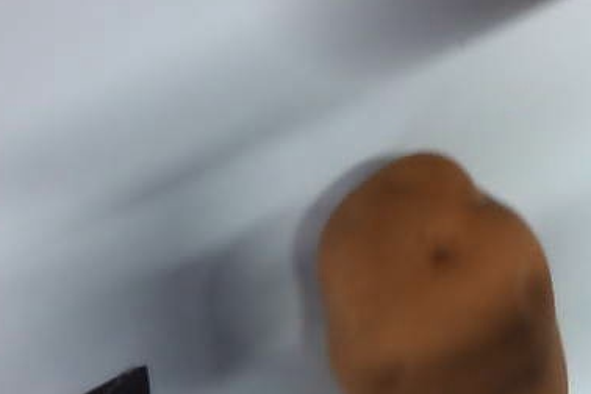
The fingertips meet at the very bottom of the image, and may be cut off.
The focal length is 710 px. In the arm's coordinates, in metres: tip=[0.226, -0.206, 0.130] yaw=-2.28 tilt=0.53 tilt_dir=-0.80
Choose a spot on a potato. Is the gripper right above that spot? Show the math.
Potato: pixel (441, 311)
Where the gripper would land: (376, 379)
Error right in the picture ≈ 0.016 m
Error up in the picture ≈ 0.019 m
Picture right, in the arm's axes = (cos(yaw), sin(yaw)) = (cos(-2.28), sin(-2.28)) = (-0.651, -0.759)
Picture up, in the arm's axes = (-sin(yaw), cos(yaw)) = (0.759, -0.651)
Move = error right * picture right + error up * picture up = 0.016 * (-0.651, -0.759) + 0.019 * (0.759, -0.651) = (0.004, -0.025) m
Goal = tip + move = (0.226, -0.206) + (0.004, -0.025) = (0.230, -0.231) m
Length of the move = sqrt(0.004^2 + (-0.025)^2) = 0.025 m
Lined up (within 0.02 m)? 0.025 >= 0.02, so no
